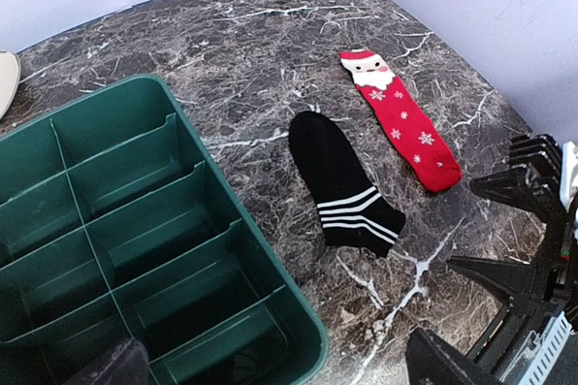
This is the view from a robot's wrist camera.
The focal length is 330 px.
Input: If we cropped this photo down to only its left half, would the red snowflake sock seen at (408,129) still be in it?
Output: no
Input: If this photo were flipped upside down, would the red snowflake sock seen at (408,129) appear below the black sock seen at (357,217)?
Output: yes
Input: To crop the red snowflake sock seen at (408,129) out of the photo while keeping the black sock seen at (357,217), which edge should you trim from: top or bottom?
Output: top
